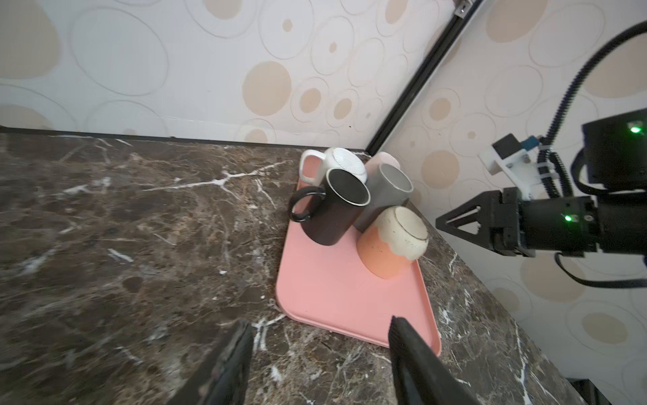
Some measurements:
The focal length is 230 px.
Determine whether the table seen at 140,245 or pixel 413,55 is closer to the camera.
The table seen at 140,245.

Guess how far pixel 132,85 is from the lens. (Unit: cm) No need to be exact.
34 centimeters.

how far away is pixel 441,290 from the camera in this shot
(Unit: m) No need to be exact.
0.45 meters.

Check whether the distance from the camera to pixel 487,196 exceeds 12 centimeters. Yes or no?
Yes.

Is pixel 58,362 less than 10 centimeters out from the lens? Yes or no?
No.

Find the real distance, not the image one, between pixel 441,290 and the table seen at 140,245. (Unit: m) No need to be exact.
0.50 meters.

